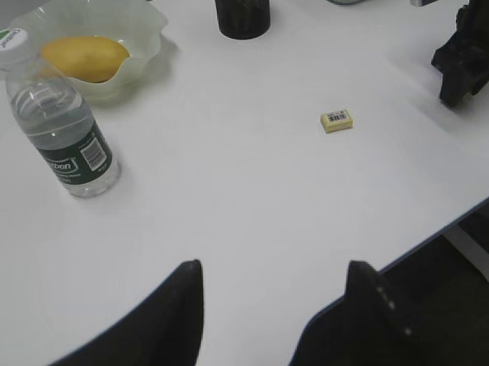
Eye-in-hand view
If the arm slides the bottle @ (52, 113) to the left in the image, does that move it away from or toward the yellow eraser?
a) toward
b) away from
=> b)
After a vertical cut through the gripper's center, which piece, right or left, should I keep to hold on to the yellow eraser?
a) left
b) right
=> b)
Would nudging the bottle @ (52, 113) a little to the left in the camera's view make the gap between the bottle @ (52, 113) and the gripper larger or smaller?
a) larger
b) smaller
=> a)
